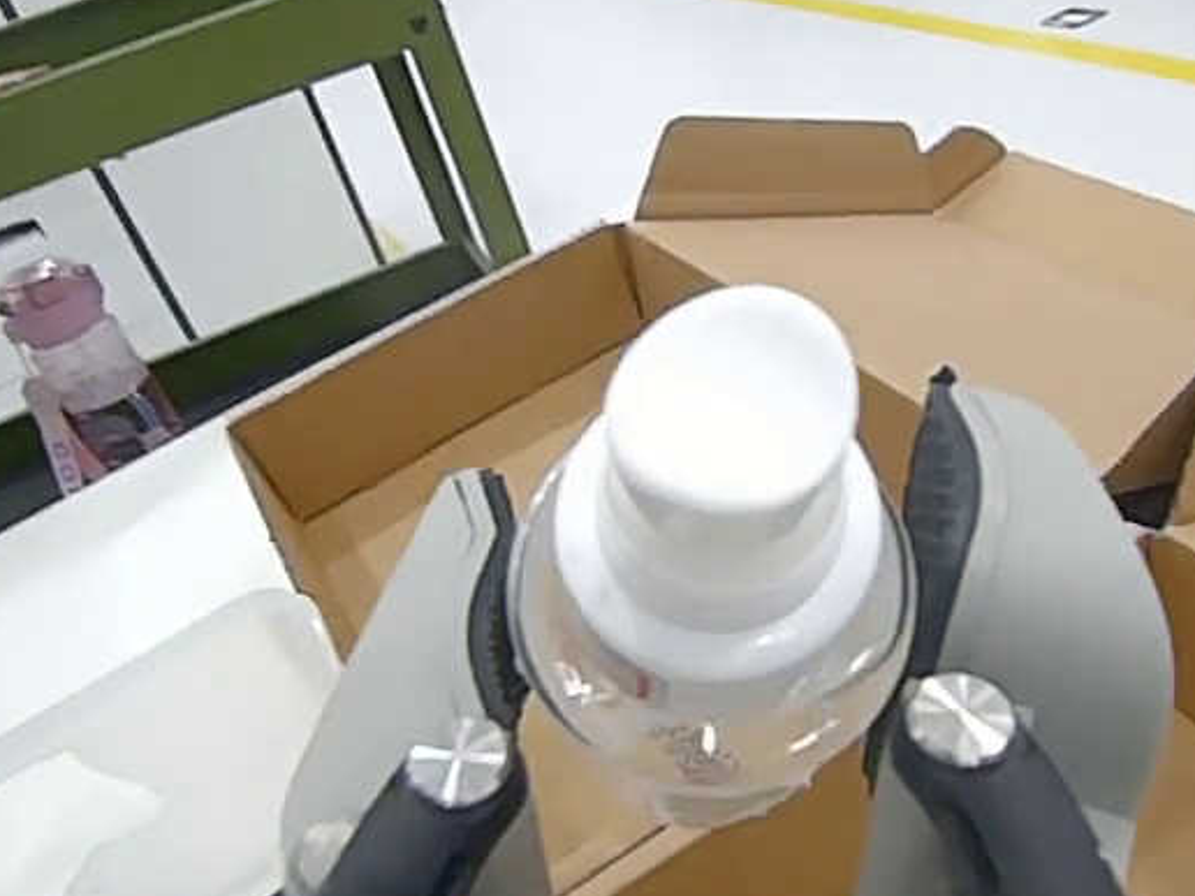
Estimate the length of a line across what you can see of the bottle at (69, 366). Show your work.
Physical size ≈ 8.8 cm
Edge pixels: (25, 389), (127, 338)
Size in the image = √((127 − 25)² + (389 − 338)²) = 114 px
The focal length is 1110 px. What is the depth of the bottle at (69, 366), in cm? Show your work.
Depth = focal length × physical size ÷ size in the image = 1110 × 8.8 ÷ 114 = 85.7 cm
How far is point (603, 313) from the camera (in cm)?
57.6
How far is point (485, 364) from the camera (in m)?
0.553
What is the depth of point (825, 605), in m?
0.094
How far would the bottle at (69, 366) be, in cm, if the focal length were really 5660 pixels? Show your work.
Depth = focal length × physical size ÷ size in the image = 5660 × 8.8 ÷ 114 = 436.9 cm
